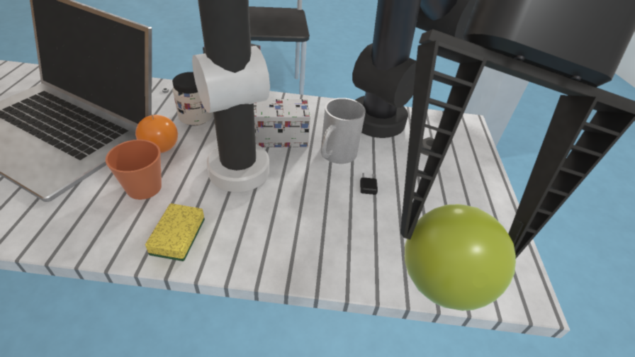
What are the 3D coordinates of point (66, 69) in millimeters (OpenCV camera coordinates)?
(-541, -236, 817)

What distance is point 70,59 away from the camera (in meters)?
0.799

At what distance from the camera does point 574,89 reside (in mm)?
210

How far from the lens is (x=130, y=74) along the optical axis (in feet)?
2.418

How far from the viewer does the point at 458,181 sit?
2.473ft

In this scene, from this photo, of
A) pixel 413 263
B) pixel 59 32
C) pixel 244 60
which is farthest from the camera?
pixel 59 32

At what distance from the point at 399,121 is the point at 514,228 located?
615 mm

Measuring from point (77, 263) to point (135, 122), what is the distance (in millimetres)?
327

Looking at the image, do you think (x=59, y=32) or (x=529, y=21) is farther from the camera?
(x=59, y=32)

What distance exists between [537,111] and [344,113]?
2268 millimetres

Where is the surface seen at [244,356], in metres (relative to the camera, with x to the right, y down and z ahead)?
(-0.239, 0.586, 1.246)

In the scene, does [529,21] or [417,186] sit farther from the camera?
[417,186]

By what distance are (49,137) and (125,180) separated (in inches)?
10.23

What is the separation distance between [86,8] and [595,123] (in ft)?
2.758

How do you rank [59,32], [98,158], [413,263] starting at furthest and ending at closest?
[59,32]
[98,158]
[413,263]

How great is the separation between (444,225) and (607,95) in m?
0.116

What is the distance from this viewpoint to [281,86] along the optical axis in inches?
98.58

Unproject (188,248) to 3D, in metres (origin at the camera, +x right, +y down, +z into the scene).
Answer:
(-0.198, 0.108, 0.581)

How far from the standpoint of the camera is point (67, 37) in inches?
30.68

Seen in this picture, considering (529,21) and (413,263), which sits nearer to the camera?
(529,21)

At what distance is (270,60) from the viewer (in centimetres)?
275.9

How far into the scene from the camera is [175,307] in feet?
4.432

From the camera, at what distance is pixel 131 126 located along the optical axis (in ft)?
2.571
